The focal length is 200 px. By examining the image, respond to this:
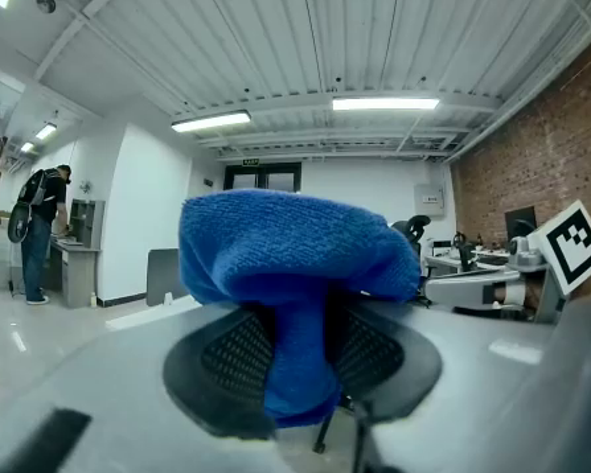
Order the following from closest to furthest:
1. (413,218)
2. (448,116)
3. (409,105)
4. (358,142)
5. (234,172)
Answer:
(413,218) → (409,105) → (448,116) → (358,142) → (234,172)

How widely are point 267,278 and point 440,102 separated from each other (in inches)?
122.81

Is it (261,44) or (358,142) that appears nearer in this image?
(261,44)

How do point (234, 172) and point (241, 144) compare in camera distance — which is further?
point (234, 172)

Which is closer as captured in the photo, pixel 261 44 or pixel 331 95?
pixel 261 44

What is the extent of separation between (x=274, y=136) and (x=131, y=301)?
3.454 m

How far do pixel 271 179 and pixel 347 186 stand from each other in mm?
1718

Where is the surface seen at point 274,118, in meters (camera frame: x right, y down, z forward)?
(-0.341, -1.900, 2.847)

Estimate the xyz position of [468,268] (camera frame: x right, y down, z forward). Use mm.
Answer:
(1841, 422, 1800)

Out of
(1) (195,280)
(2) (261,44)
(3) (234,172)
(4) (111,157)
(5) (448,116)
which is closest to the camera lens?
(1) (195,280)

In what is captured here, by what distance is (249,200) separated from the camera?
0.074 m

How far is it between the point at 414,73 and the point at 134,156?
3.830 m

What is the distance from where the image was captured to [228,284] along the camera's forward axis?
0.078 m

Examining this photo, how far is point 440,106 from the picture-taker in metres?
1.931

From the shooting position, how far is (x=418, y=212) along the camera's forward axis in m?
3.645

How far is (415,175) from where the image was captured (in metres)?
3.642

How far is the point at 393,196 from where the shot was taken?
376.7 centimetres

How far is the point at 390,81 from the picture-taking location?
1.857 metres

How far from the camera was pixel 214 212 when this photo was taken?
74mm

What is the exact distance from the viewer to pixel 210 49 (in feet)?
4.680

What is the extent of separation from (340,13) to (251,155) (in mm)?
3333

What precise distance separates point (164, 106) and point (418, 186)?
4859mm

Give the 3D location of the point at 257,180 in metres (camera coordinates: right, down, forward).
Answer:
(-0.906, -1.310, 4.515)
